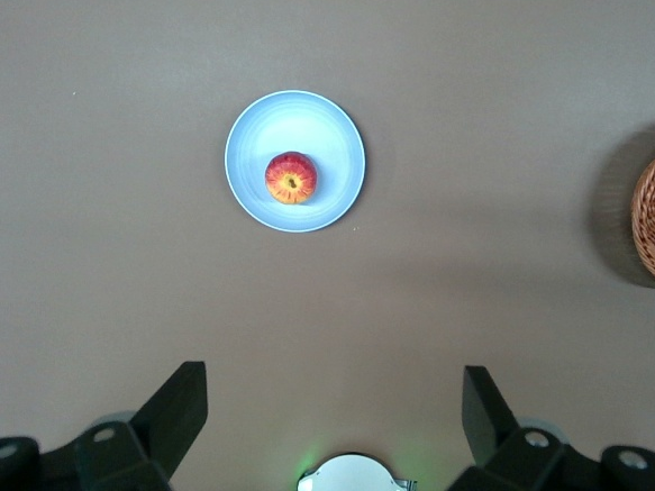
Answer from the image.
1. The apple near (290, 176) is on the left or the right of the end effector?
left
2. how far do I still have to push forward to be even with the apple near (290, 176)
42.6 cm
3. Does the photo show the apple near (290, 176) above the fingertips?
yes
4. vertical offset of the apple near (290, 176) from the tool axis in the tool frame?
up by 9.1 cm
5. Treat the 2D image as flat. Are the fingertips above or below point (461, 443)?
above
